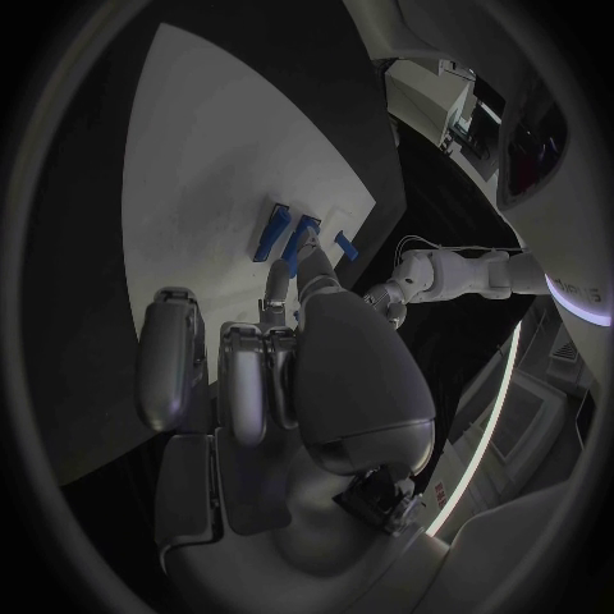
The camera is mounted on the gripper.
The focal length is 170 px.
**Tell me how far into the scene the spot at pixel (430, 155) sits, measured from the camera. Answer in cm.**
94.4

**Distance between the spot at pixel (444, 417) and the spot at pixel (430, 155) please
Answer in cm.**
170.7

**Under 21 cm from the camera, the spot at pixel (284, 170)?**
Yes

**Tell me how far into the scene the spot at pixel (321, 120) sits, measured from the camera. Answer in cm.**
13.6

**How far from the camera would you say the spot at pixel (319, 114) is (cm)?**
12.9

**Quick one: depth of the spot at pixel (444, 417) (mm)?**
1010

